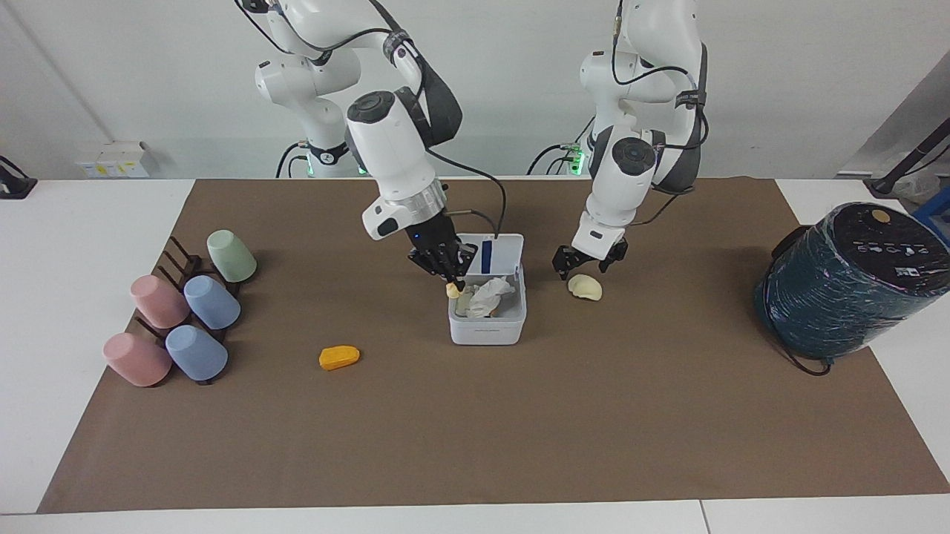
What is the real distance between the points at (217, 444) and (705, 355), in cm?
96.6
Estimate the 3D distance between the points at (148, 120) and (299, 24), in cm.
146.7
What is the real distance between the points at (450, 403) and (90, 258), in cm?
90.7
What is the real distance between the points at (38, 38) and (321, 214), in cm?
126.8
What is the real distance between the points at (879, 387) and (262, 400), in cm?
123.3
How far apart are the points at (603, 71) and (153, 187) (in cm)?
119.7
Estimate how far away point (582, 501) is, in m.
0.79
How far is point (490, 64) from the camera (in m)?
1.65
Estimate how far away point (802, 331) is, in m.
0.91
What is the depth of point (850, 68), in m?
1.73
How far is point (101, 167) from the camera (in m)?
1.85
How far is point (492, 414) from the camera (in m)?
0.87
